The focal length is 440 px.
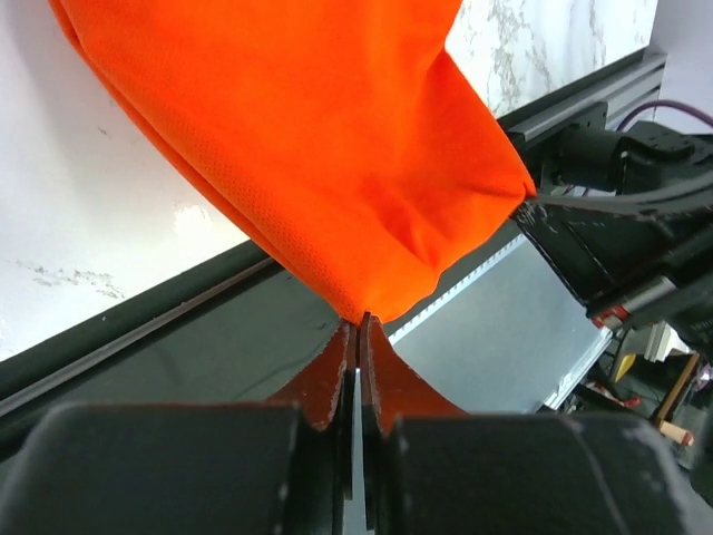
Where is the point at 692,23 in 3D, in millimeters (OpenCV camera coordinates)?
(447, -332, 586)

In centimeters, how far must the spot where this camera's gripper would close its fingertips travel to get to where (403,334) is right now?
25.8

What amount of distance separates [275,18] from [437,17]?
117 mm

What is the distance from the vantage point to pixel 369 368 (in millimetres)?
95

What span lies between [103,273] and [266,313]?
4.05 inches

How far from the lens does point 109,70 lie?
164 mm

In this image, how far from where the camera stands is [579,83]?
0.484 metres

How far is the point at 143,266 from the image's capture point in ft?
0.736

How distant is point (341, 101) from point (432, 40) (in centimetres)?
8.2

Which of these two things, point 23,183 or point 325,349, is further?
point 23,183

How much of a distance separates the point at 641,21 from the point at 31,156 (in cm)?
64.7

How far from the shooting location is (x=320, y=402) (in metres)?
0.075

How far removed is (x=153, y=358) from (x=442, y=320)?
0.922 feet

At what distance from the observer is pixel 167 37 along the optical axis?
18.2 cm

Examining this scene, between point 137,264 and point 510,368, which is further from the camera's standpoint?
point 510,368

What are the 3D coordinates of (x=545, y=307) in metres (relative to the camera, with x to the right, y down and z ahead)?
(0.263, 0.054, 0.624)

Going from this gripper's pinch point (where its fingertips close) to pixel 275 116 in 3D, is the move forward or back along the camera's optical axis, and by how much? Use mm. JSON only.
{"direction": "forward", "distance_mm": 81}

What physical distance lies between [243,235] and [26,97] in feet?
0.388

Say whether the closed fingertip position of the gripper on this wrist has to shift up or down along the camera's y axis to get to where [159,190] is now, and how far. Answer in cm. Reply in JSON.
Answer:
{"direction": "up", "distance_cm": 5.8}

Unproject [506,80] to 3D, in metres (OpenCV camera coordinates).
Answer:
(0.127, -0.166, 0.382)

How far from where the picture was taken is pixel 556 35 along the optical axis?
16.27 inches

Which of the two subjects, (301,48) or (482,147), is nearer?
(301,48)

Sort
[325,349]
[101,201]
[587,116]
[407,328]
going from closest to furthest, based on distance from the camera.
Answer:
[325,349] < [101,201] < [407,328] < [587,116]

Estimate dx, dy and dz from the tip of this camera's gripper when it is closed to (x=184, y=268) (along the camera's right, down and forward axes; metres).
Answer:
(-0.097, -0.019, 0.091)

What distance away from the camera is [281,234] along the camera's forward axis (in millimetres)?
160

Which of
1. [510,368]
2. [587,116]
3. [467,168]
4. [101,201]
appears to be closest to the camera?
[101,201]

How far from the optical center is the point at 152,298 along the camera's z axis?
0.769 feet
